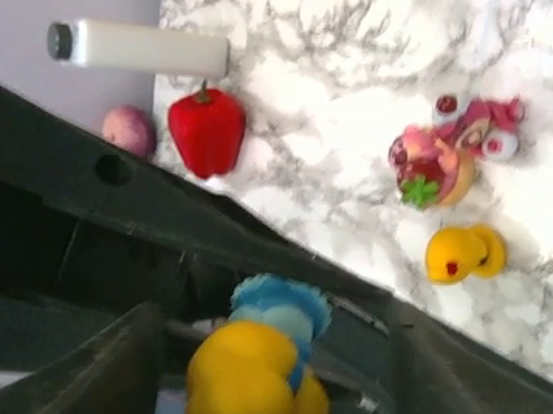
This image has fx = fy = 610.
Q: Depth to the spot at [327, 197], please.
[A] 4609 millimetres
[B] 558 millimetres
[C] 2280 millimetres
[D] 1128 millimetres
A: B
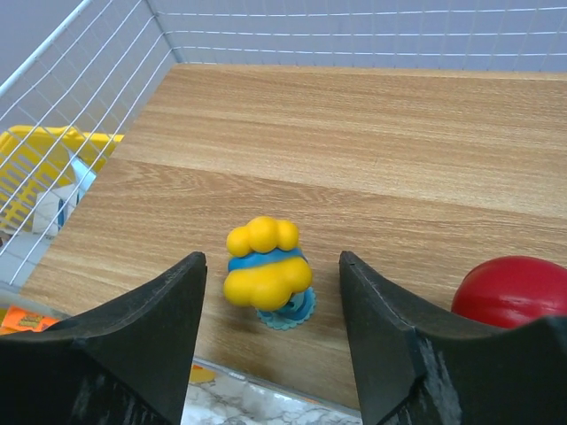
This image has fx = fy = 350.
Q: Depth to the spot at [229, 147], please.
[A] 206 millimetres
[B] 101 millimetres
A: A
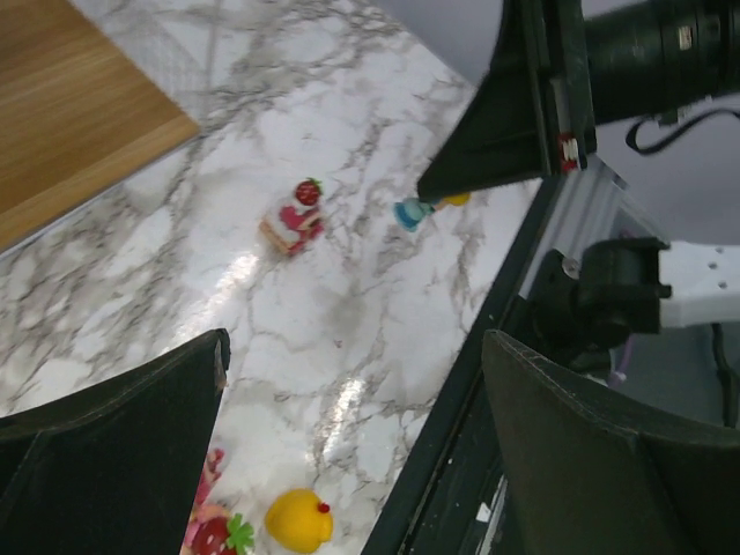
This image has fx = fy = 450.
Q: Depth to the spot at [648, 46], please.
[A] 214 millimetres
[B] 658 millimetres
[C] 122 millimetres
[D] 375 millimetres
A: A
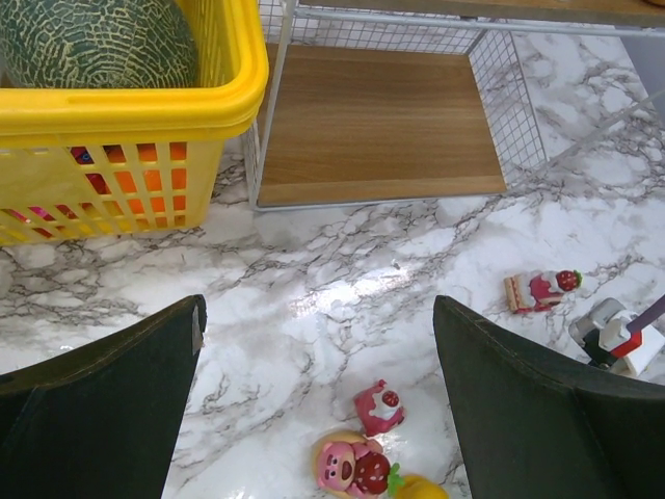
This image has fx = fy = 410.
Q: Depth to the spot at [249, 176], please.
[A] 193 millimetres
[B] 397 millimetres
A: B
